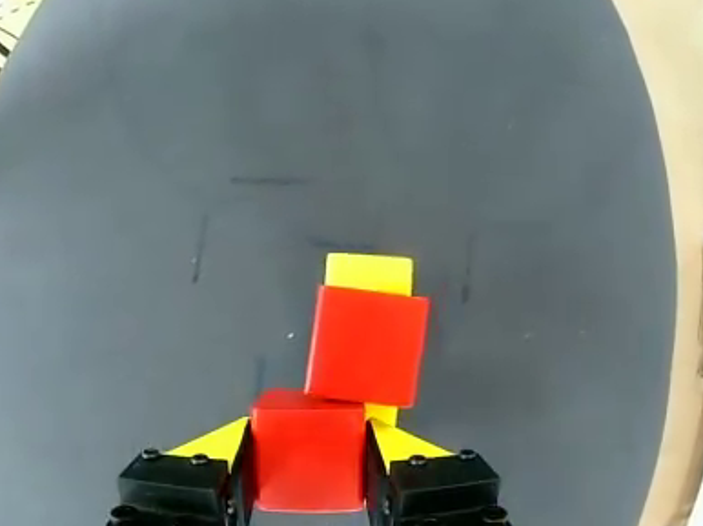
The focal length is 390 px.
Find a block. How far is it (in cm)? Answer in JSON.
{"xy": [366, 332], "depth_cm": 10.0}
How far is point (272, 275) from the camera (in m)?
0.226
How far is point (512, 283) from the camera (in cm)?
21.3
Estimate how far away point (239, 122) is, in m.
0.240
